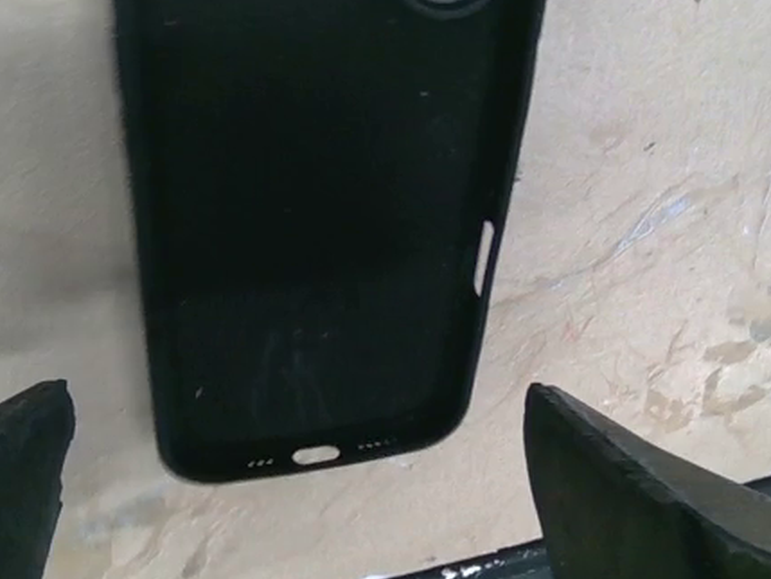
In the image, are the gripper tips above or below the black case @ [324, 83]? The gripper tips appear below the black case @ [324, 83] in the image.
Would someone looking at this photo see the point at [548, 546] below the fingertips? Yes.
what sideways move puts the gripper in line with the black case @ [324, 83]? It comes to 0.5 centimeters right.
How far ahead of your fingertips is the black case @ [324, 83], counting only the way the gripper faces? 4.0 centimeters more.
